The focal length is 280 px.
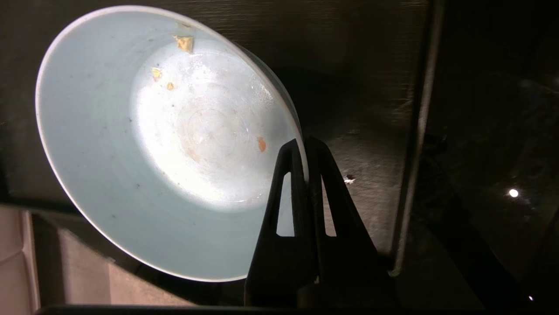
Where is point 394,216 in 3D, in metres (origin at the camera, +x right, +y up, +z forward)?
(0.079, -0.039, 0.190)

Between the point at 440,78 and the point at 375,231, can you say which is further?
the point at 375,231

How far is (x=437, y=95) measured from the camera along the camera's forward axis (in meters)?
0.164

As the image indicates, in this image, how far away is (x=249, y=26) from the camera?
7.24 inches

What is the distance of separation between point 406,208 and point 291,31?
139mm

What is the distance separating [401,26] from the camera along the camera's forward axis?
0.523ft

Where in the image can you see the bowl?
(144,144)

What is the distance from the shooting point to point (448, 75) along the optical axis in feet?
0.522

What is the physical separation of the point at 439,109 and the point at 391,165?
44 millimetres

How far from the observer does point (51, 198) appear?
0.274 meters

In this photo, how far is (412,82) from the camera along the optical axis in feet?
0.546

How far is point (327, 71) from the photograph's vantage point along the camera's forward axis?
179 millimetres

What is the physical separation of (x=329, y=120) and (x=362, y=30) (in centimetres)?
5.7

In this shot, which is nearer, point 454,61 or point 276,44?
point 454,61

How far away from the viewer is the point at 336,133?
0.187 m

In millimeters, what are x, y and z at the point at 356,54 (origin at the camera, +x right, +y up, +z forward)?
(48, 64, 172)

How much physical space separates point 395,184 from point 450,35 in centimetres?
9.3

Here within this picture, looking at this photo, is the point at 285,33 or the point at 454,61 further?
the point at 285,33
